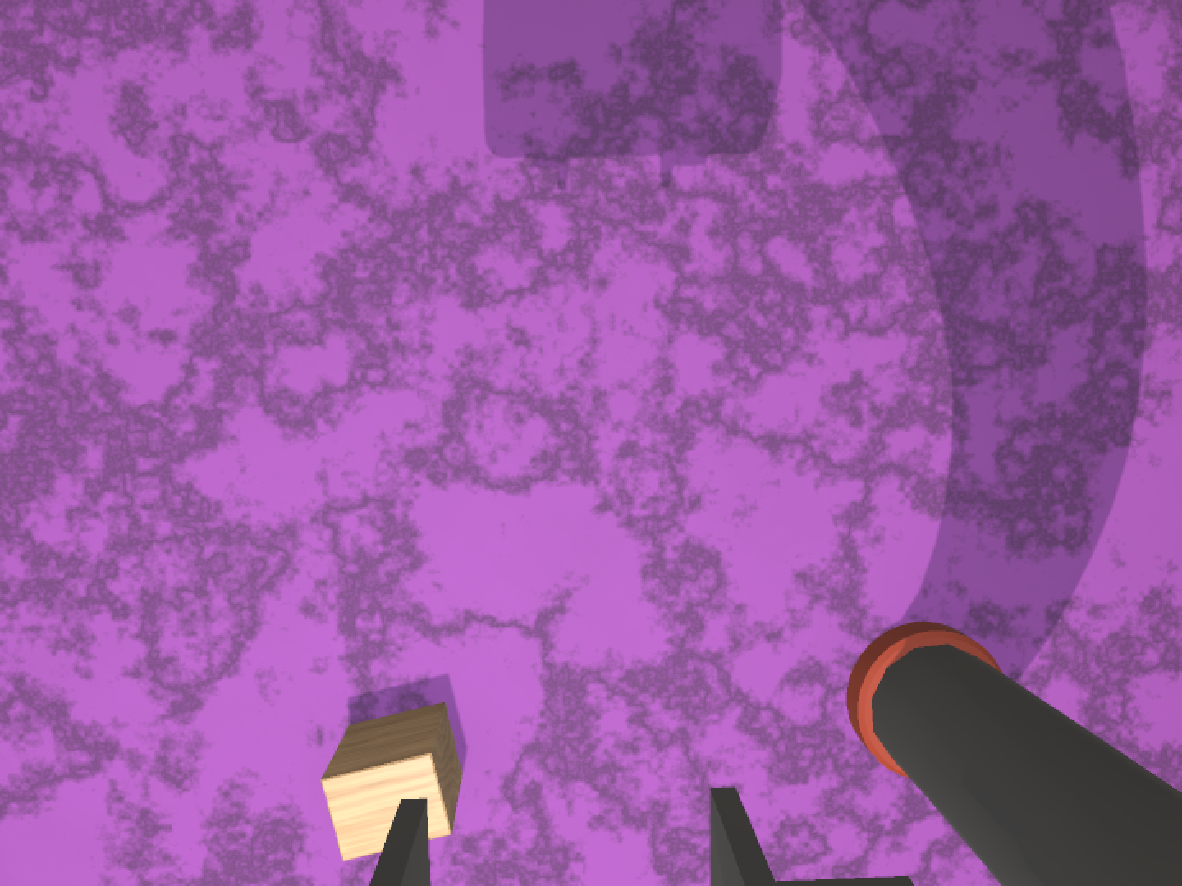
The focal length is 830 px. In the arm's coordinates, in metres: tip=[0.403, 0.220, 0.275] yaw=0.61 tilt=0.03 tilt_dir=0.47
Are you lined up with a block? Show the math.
Block: pixel (389, 775)
Spot straight below the gripper: (543, 480)
Gap right in the picture ≈ -0.080 m
Gap up in the picture ≈ -0.137 m
Picture right, in the arm's axes = (cos(yaw), sin(yaw)) = (cos(0.61), sin(0.61)) = (0.820, 0.573)
Picture up, in the arm's axes = (-sin(yaw), cos(yaw)) = (-0.573, 0.820)
Move = gap right × picture right + gap up × picture up = -0.080 × (0.820, 0.573) + (-0.137) × (-0.573, 0.820) = (0.013, -0.158) m
Goal = tip + move = (0.403, 0.220) + (0.013, -0.158) = (0.416, 0.062) m
Length of the move = √(0.013² + (-0.158)²) = 0.159 m
Lined up (within 0.02 m)? 0.159 ≥ 0.02, so no
